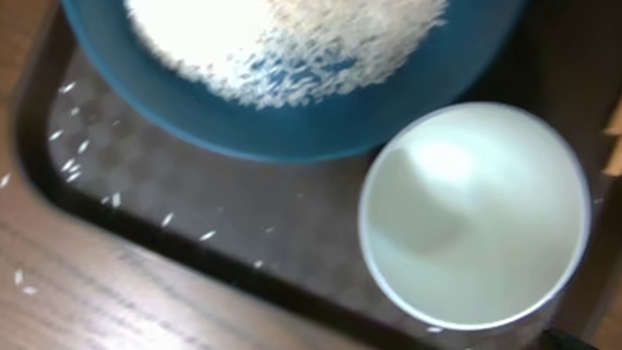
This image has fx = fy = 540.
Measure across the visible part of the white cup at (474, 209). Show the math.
Physical size: about 8.0 cm
Opposite edges: (465, 336), (483, 102)
Size in the image = sqrt((483 - 465)^2 + (336 - 102)^2) = 235 px
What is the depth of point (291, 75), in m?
0.267
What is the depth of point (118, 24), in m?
0.253
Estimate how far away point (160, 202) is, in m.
0.276
